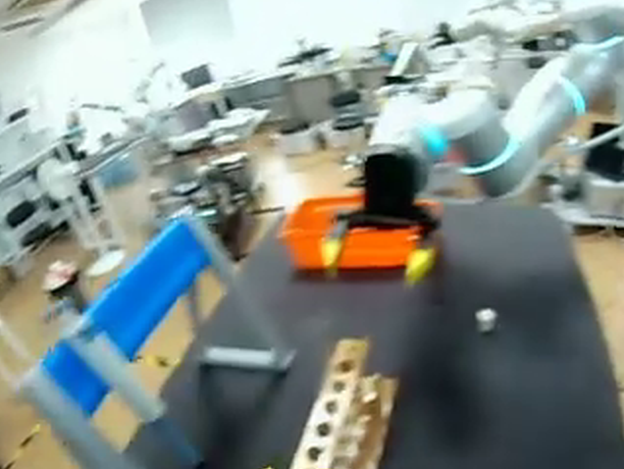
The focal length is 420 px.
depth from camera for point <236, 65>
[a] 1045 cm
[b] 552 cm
b
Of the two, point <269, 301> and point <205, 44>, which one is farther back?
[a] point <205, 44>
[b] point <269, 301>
a
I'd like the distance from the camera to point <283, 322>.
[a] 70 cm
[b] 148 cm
a
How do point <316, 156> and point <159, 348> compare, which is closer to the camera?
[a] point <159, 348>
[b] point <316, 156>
a
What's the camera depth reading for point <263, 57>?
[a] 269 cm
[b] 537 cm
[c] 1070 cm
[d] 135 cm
b
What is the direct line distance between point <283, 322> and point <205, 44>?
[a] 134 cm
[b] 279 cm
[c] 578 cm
c
